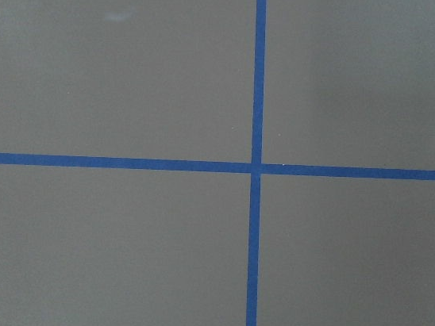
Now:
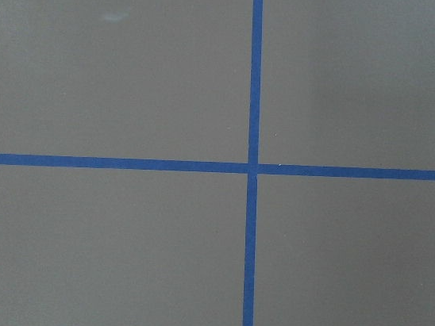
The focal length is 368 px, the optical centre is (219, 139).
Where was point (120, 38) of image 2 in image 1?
[123, 38]
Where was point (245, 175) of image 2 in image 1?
[249, 175]
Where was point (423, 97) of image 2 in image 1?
[427, 97]
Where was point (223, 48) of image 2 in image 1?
[226, 48]
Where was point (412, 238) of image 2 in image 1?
[416, 238]
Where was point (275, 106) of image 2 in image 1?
[278, 106]
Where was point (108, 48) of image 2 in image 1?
[111, 48]
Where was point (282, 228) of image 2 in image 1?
[286, 228]
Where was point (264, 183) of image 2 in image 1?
[268, 183]
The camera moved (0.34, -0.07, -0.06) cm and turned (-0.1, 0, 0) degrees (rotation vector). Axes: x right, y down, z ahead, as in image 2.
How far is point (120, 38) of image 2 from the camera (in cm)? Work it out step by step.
Same point in image 1: (123, 38)
Lens distortion: small
Corrected for the turn = (123, 38) rotated by (0.1, 0, 0) degrees = (123, 37)
Parallax in x = 123 - 120 = 3 px, too small to triangulate
Depth ≈ 36.9 cm
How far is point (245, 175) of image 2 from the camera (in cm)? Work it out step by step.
Same point in image 1: (249, 175)
Lens distortion: small
Corrected for the turn = (249, 175) rotated by (0.1, 0, 0) degrees = (249, 174)
Parallax in x = 249 - 245 = 4 px, too small to triangulate
Depth ≈ 37.1 cm
